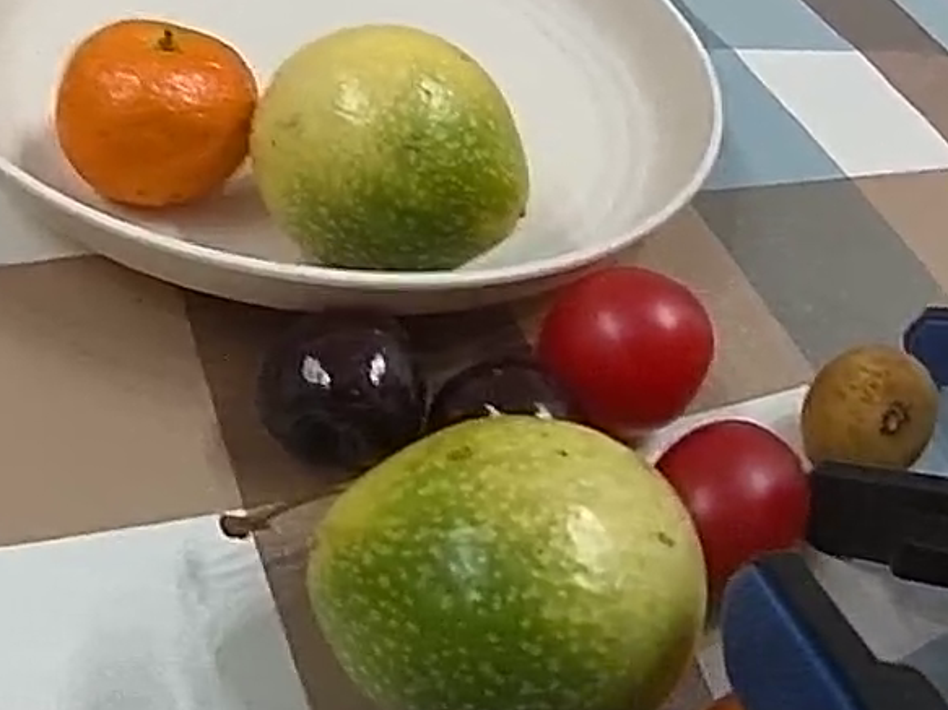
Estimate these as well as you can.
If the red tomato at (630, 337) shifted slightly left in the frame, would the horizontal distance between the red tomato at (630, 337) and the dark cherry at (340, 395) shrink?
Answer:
yes
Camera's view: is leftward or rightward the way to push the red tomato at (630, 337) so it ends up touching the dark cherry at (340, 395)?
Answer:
leftward
